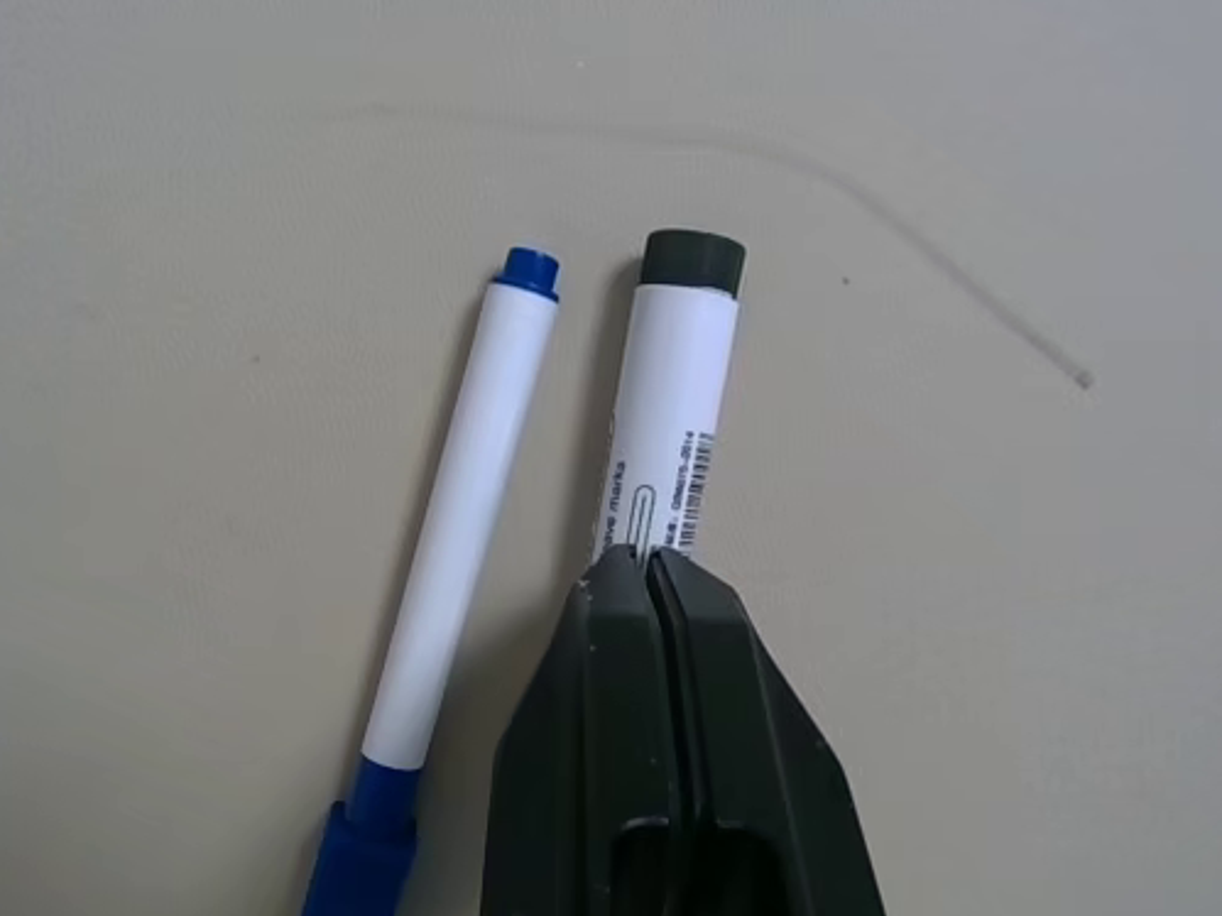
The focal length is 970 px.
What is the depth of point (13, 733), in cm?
13.3
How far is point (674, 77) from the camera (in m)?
0.14
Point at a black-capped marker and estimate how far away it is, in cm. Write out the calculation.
Position in the image: (672, 415)
Edges: (642, 551), (698, 232)
Apparent size = √((698 − 642)² + (551 − 232)²) = 324 px
Real size ≈ 4.4 cm
Depth = focal length × real size / apparent size = 970 × 4.4 / 324 = 13.2 cm
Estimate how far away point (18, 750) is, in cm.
13.4
